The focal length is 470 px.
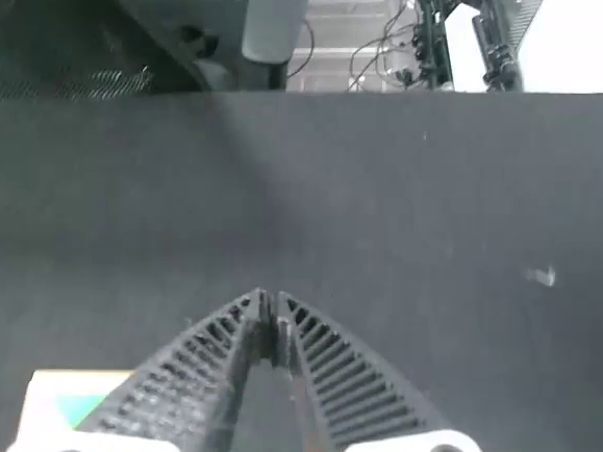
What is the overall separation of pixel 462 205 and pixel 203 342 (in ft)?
1.046

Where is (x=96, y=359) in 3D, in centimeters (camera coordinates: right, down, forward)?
(-15.5, 10.1, 36.0)

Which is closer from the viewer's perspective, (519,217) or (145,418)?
(145,418)

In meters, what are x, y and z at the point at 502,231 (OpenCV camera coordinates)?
(0.158, 0.004, 0.373)

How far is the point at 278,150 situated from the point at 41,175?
8.39 inches

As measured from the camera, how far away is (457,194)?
38.5 cm

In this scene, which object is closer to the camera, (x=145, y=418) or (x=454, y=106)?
(x=145, y=418)

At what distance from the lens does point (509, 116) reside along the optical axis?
40.8 centimetres

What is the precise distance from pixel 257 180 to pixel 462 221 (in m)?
0.172

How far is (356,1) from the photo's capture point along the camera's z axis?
125.3cm

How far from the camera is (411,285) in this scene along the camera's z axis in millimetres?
362

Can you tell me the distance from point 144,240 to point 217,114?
5.22 inches

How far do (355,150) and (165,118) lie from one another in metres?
0.178

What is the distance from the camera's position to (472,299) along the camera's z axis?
355 mm

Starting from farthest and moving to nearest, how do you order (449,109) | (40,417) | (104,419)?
(449,109), (40,417), (104,419)

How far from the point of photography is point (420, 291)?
1.180ft

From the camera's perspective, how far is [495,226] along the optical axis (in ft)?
1.230

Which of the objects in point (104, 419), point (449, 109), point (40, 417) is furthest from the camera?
point (449, 109)

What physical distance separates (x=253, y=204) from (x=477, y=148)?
194 millimetres

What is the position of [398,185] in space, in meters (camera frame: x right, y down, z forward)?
(0.080, -0.033, 0.392)

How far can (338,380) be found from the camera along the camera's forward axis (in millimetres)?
94

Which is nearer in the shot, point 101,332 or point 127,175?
point 101,332

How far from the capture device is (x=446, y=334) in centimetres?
34.8
